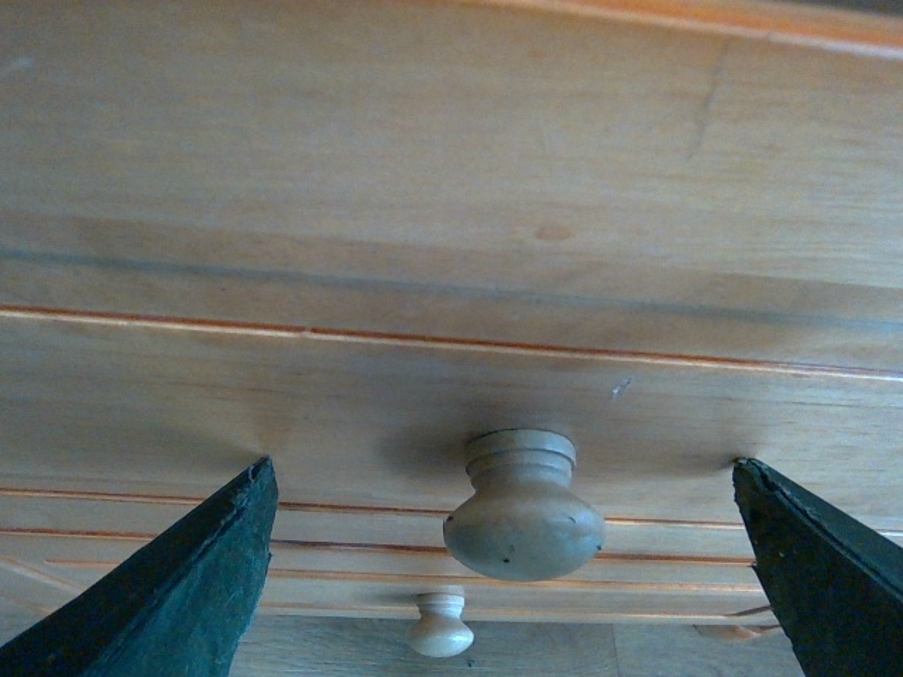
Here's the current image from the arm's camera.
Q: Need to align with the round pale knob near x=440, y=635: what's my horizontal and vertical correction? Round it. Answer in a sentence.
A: Shift 1 cm to the left and 14 cm down.
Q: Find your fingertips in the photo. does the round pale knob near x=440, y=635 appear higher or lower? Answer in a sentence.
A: In the photo, the round pale knob near x=440, y=635 appears lower than the fingertips.
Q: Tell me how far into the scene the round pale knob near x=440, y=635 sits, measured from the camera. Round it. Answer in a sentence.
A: It's 22 cm away.
